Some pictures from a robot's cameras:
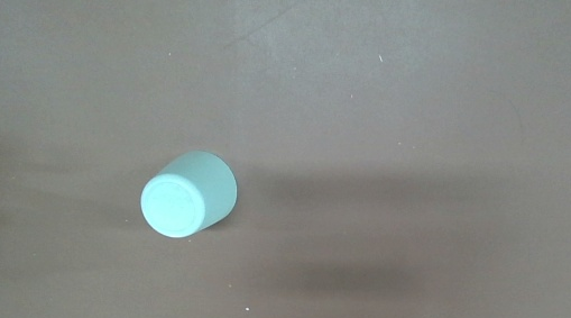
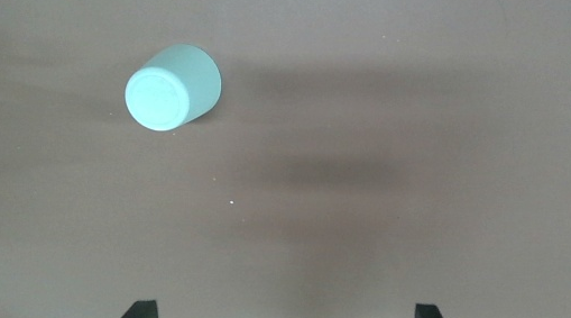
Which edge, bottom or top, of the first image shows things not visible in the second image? top
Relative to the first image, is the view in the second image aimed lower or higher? lower
